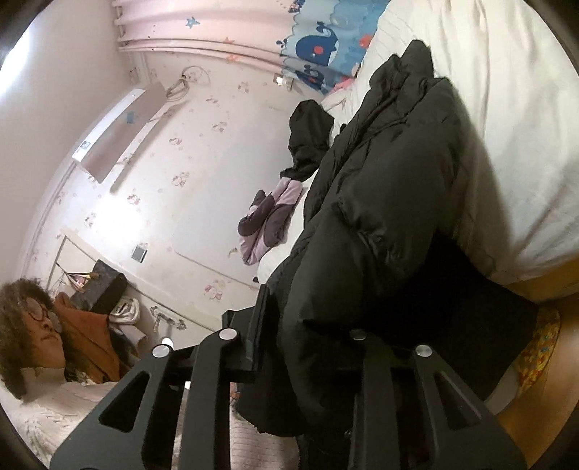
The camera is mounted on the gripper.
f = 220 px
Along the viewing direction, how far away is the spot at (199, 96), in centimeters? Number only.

156.8

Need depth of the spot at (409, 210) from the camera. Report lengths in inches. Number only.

3.4

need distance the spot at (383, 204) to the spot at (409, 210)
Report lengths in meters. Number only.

0.012

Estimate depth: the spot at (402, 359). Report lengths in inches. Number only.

2.6

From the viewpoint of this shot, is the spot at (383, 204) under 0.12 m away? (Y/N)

Y.

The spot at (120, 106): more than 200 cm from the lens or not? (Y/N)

N.

